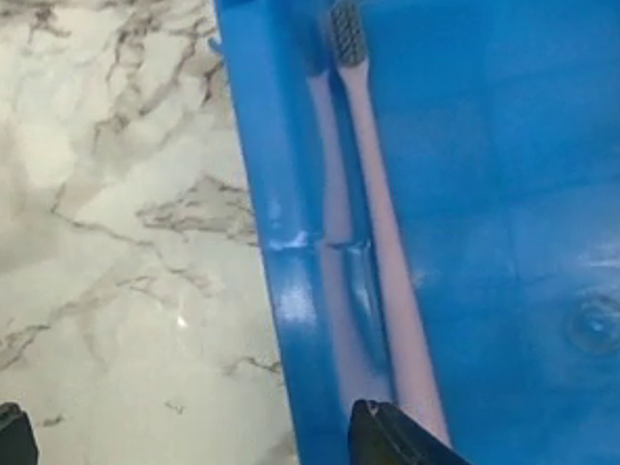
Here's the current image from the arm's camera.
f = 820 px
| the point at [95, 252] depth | 0.277 m |
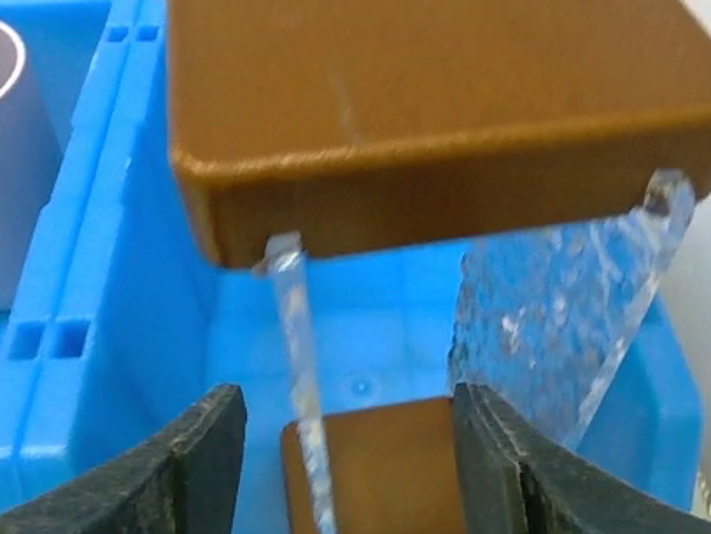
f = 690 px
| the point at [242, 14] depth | 0.104 m |
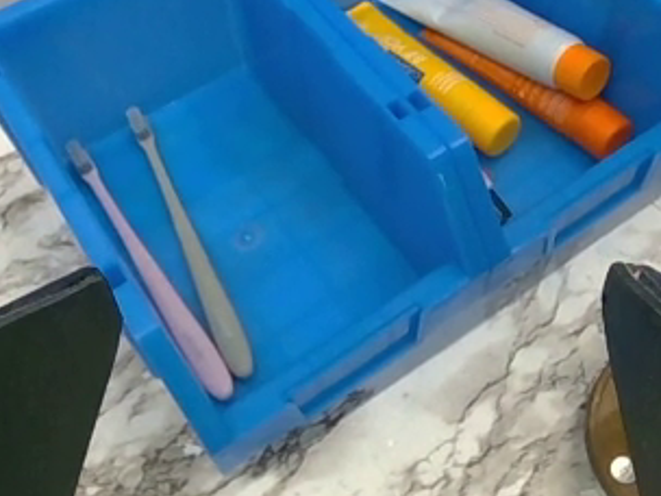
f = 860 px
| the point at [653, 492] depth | 0.123 m |
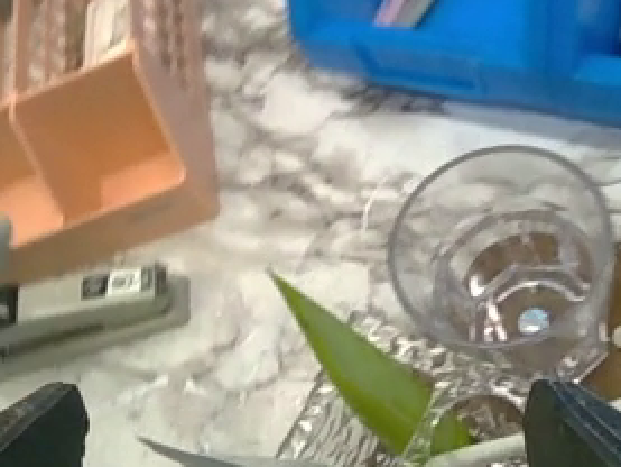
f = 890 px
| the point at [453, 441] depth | 0.312 m |
